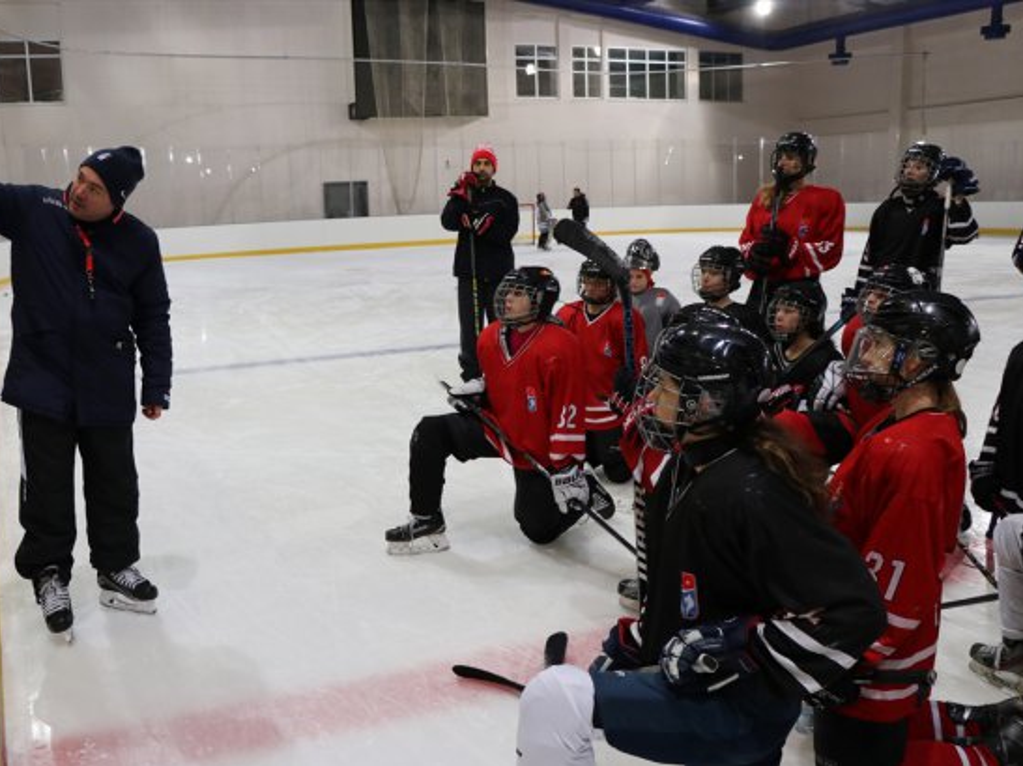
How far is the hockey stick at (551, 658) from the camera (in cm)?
253.7
